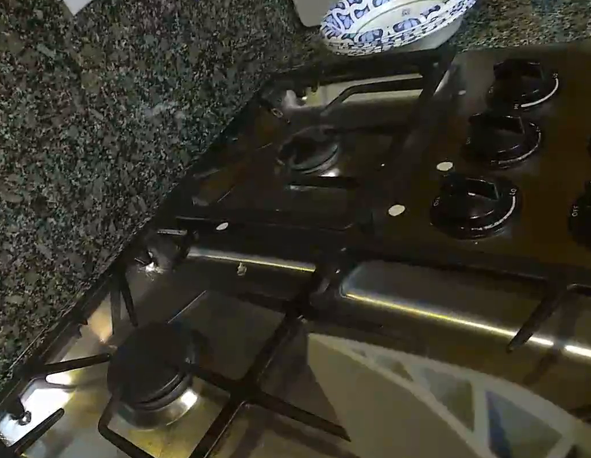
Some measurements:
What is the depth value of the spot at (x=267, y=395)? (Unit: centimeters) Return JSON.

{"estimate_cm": 39.0}

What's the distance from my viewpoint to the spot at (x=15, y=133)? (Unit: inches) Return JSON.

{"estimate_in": 20.9}

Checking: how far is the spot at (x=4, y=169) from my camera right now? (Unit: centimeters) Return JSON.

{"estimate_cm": 52.5}

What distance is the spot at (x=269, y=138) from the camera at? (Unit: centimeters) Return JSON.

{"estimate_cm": 65.9}

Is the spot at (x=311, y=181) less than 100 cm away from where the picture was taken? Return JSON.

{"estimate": true}

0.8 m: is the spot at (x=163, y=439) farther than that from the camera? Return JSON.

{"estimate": false}

